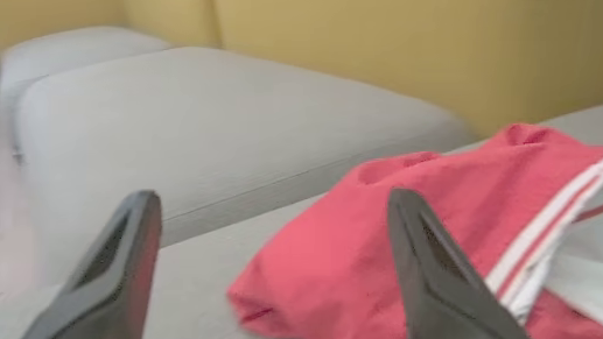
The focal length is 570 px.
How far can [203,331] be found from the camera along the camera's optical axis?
326mm

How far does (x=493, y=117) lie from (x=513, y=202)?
1.812 feet

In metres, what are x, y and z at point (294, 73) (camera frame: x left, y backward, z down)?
(0.014, -1.051, -0.176)

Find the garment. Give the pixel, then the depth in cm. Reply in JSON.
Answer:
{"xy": [344, 260], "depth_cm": 26.4}

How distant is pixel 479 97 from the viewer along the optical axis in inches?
32.22

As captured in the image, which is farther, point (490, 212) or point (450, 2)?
point (450, 2)

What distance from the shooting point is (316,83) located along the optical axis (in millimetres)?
958

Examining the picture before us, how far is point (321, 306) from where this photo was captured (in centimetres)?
25.9

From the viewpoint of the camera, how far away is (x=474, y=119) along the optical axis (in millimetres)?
835

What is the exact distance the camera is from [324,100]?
33.28 inches

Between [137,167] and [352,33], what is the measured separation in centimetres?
52.9

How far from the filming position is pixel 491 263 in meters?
0.273

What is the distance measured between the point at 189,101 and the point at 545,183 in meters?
0.716

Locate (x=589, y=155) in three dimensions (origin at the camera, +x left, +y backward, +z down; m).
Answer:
(-0.141, -0.285, -0.007)

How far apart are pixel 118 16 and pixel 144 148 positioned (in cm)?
216.9

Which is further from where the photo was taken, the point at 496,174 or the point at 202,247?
the point at 202,247

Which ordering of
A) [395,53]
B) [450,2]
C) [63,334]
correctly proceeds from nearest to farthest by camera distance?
[63,334], [450,2], [395,53]

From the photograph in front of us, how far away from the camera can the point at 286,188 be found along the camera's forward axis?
65.3 centimetres
